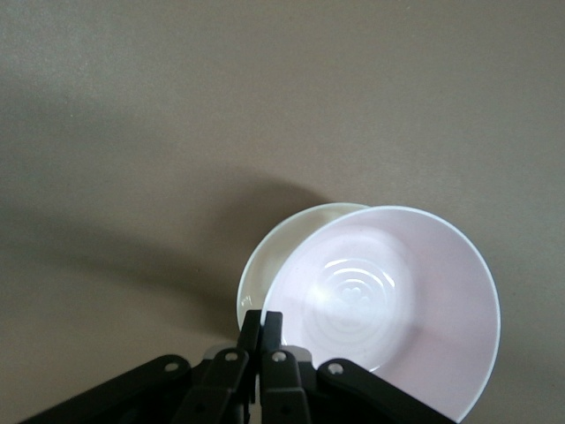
**At what distance from the camera does pixel 347,318 appear? No need to be exact. Tell me briefly.**
About 189 millimeters.

**Please compute the straight-line distance between the white bowl near 265,274 and pixel 290,39. No need to be exact. Tell me briefly.**
About 146 millimeters, straight-line.

**Find the distance between pixel 144,343 and the camera. No need to be exact. Answer in a sentence.**
I'd estimate 227 millimeters.

**Quick check: how far is pixel 347,318 from pixel 144,343? No need to be exact. Tell me briefly.**
137 millimeters

**Distance of pixel 365,176 relative to pixel 173,294? No need to be exact. Tell me briefly.**
Close to 150 millimeters.

**How far is pixel 173,294 from where the picture was taken? No need to be exact. Answer in a sentence.**
Its depth is about 224 millimeters.

**please estimate depth for the white bowl near 265,274
No need to be exact. Tell me briefly.**
217 millimeters.

**Kindly provide the distance between pixel 97,209 and pixel 290,127. No need to be exact. Tell me briefly.**
Looks like 130 millimeters.

